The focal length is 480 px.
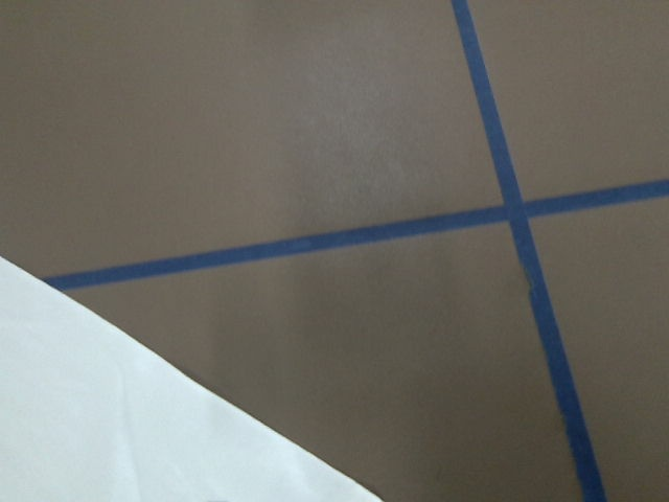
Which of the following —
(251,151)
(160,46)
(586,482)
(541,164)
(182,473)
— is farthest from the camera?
(160,46)

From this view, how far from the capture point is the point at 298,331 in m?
0.26

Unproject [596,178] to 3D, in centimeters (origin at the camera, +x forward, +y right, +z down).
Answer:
(26.6, 14.3, -3.9)

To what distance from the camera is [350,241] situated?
27.2 cm

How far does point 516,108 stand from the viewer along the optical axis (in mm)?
286

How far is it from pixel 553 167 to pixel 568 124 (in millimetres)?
30

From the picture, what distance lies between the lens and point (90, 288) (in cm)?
28.4

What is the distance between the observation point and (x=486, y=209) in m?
0.27

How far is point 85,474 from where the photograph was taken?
0.25m

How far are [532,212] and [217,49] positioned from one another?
0.23 meters

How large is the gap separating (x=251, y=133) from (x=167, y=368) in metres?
0.15

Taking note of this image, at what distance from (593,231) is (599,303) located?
0.04 m

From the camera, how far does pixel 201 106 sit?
318mm

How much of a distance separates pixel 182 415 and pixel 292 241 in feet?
0.36

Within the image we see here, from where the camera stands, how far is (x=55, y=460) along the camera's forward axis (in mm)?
252

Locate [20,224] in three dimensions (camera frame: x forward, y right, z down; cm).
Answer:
(30.6, -20.0, -1.6)

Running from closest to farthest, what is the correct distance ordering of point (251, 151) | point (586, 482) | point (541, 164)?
point (586, 482)
point (541, 164)
point (251, 151)

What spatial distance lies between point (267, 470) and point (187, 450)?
0.140ft

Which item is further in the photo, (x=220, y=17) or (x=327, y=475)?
(x=220, y=17)

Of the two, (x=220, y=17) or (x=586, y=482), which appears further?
(x=220, y=17)

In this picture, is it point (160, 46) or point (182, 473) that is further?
point (160, 46)

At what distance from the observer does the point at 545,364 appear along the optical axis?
0.778 feet

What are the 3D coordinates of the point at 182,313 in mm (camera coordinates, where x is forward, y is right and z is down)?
(271, -86, 36)
